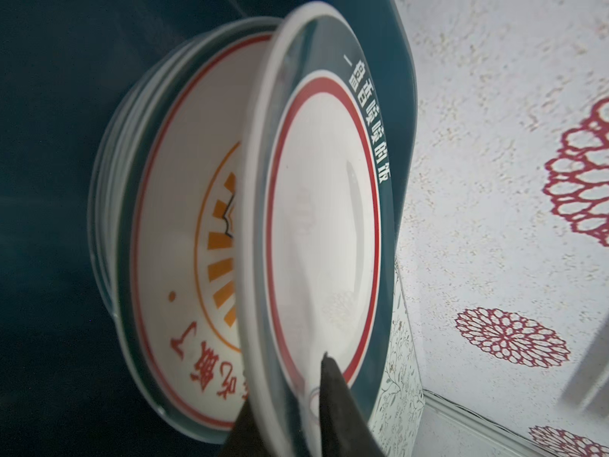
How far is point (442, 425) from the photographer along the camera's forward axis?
816mm

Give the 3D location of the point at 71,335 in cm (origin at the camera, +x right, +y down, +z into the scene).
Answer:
(-10.1, 4.4, 10.9)

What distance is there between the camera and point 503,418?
0.72 meters

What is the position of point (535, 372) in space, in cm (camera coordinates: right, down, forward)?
(46.4, 27.0, 52.4)

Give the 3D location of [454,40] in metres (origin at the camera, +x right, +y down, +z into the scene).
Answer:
(0.146, -0.172, 0.250)

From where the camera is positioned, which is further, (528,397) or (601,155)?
(528,397)

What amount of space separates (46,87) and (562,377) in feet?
2.53

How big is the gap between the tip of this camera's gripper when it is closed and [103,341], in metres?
0.09

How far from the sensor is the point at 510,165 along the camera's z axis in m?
0.30

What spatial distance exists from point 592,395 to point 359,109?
27.13 inches

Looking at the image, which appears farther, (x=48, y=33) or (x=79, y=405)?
(x=79, y=405)

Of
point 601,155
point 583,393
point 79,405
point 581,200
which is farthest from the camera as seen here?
point 583,393

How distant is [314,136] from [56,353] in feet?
0.45

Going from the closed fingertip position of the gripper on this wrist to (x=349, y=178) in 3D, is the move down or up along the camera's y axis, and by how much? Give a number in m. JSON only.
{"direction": "up", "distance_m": 0.078}

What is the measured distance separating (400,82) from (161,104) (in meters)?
0.18

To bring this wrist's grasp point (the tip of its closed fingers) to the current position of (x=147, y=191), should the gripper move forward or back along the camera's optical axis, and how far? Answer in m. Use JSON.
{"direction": "back", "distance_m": 0.021}

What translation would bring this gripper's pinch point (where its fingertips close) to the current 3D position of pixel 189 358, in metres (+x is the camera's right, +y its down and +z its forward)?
(-0.038, -0.007, -0.004)

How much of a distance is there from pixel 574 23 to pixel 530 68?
0.114 feet

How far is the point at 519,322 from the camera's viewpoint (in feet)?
1.51

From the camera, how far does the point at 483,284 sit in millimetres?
445

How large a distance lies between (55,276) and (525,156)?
1.319ft

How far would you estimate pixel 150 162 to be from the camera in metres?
0.07

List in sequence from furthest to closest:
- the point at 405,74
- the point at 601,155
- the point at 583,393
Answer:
the point at 583,393
the point at 601,155
the point at 405,74

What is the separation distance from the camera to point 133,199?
0.07m

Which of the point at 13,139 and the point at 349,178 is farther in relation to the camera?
the point at 349,178

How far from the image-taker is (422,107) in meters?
0.30

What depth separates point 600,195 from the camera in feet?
0.90
